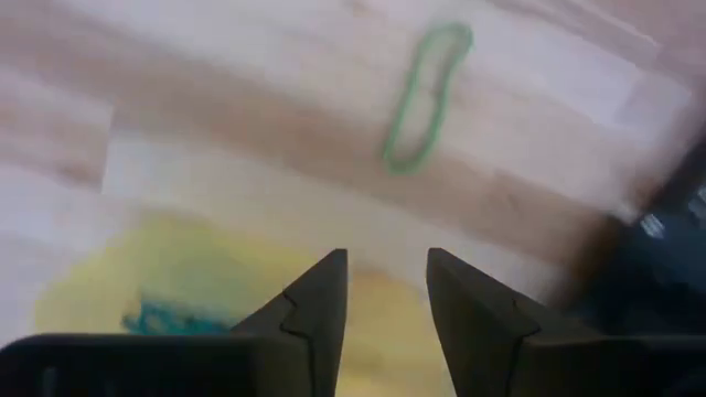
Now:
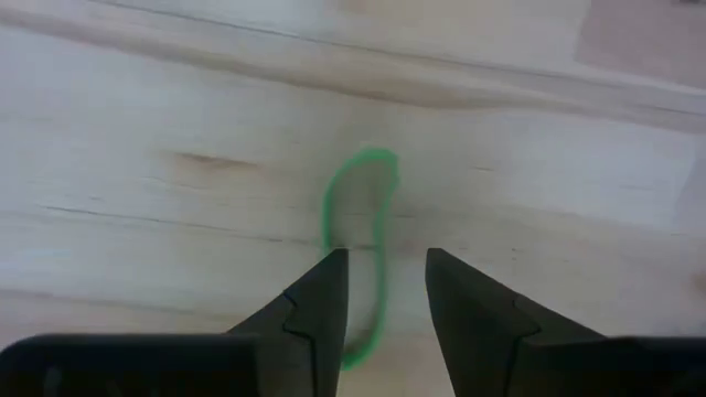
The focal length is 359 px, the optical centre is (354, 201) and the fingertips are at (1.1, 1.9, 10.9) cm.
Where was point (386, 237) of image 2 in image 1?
[449, 88]
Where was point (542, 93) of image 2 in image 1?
[565, 14]
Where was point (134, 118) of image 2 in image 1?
out of view
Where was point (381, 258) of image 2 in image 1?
[441, 101]
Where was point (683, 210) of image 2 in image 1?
[623, 117]
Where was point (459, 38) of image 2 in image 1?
out of view
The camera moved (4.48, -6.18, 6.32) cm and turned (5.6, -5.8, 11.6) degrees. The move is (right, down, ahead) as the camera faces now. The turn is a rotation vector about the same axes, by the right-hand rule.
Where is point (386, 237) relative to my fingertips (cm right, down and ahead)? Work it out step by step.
Same point in image 1: (449, 88)
Lens distortion: small
With the camera's turn undone = (449, 88) rotated by (-5.6, 5.8, -11.6) degrees = (464, 102)
Shift in y = 102 - 237 = -135 px
Pixels from centre = 102 - 201 = -99 px
Depth = (focal length * move down - pixels from centre * move ahead) / shift = (359 * (-6.18) - (-99) * 6.32) / (-135) = (-2218.62 - (-625.68)) / (-135) = -1592.94 / (-135) = 11.8 cm
Right of the camera = (x - centre x) * depth / focal length = (386 - 354) * 11.8 / 359 = 1.1 cm
Down from the camera = (y - centre y) * depth / focal length = (237 - 201) * 11.8 / 359 = 1.2 cm
From the fingertips = (right, down, depth) - fingertips = (1.1, 1.2, 11.8) - (1.1, 1.9, 10.9) = (0.0, -0.7, 0.9) cm
If I closed now, would that point be between the fingertips? maybe
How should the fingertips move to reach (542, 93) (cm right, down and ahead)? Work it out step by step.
Same point in image 1: (565, 14)
Lens distortion: small
With the camera's turn undone = (565, 14) rotated by (-5.6, 5.8, -11.6) degrees = (564, 5)
Shift in y = 5 - 93 = -88 px
Pixels from centre = 5 - 201 = -196 px
Depth = (focal length * move down - pixels from centre * move ahead) / shift = (359 * (-6.18) - (-196) * 6.32) / (-88) = (-2218.62 - (-1238.72)) / (-88) = -979.9 / (-88) = 11.1 cm
Right of the camera = (x - centre x) * depth / focal length = (542 - 354) * 11.1 / 359 = 5.8 cm
Down from the camera = (y - centre y) * depth / focal length = (93 - 201) * 11.1 / 359 = -3.3 cm
From the fingertips = (right, down, depth) - fingertips = (5.8, -3.3, 11.1) - (1.1, 1.9, 10.9) = (4.7, -5.2, 0.2) cm
If I closed now, would that point be between the fingertips? no
